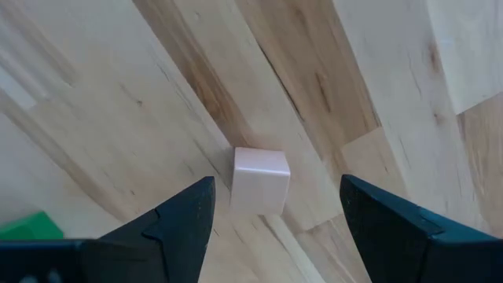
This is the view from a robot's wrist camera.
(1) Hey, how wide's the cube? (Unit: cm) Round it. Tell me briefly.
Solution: Maybe 3 cm.
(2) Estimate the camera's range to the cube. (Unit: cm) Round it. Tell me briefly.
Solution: It's roughly 14 cm from the lens.
